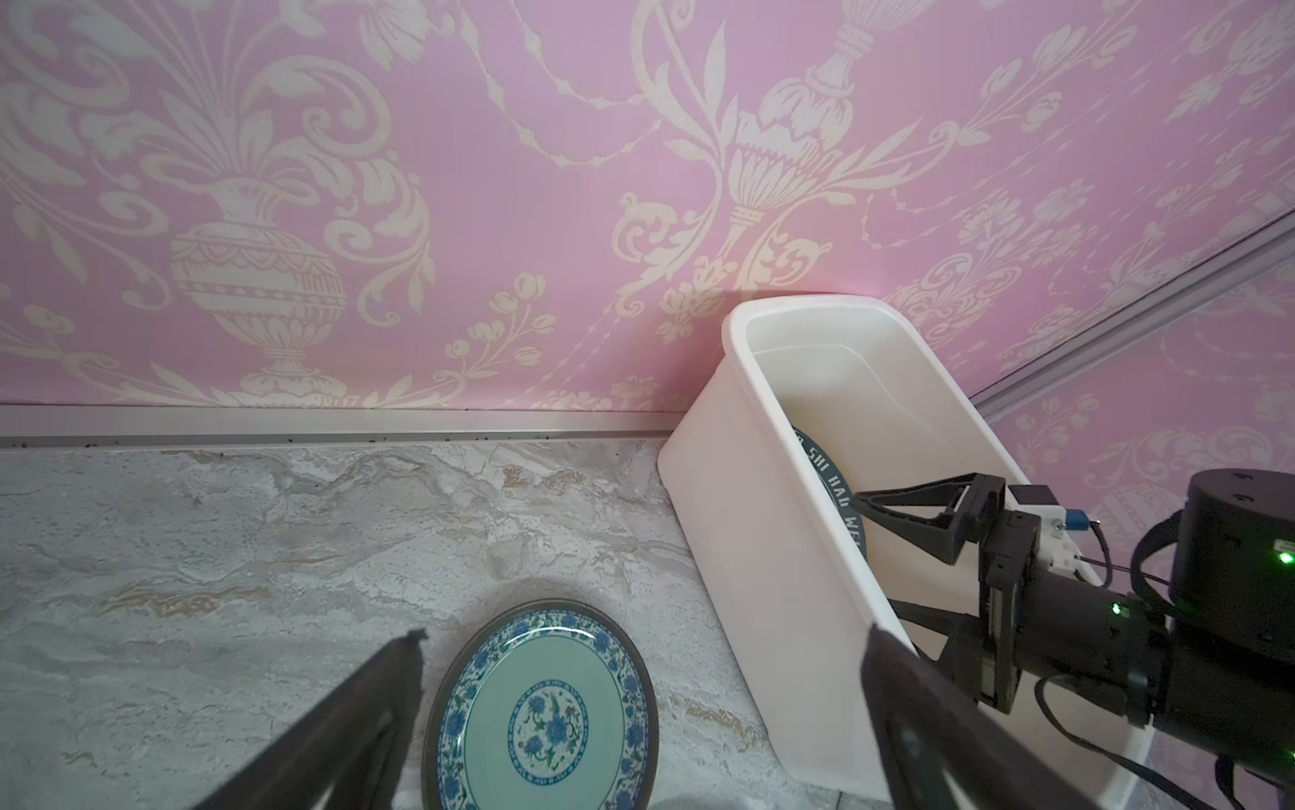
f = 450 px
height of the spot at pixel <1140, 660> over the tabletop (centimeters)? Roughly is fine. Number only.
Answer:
23
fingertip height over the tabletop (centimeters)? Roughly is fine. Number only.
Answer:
27
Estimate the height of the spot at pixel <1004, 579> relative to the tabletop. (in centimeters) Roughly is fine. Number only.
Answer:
21
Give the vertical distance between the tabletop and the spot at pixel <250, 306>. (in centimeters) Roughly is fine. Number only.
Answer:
9
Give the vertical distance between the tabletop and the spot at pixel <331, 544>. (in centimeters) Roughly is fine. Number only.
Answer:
0
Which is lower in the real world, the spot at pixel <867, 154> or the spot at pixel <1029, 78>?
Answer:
spot at pixel <867, 154>
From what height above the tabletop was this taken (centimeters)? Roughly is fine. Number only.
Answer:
37
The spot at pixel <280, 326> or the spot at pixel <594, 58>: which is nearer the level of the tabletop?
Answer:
spot at pixel <280, 326>
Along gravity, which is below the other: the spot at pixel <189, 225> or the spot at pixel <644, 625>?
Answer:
spot at pixel <644, 625>
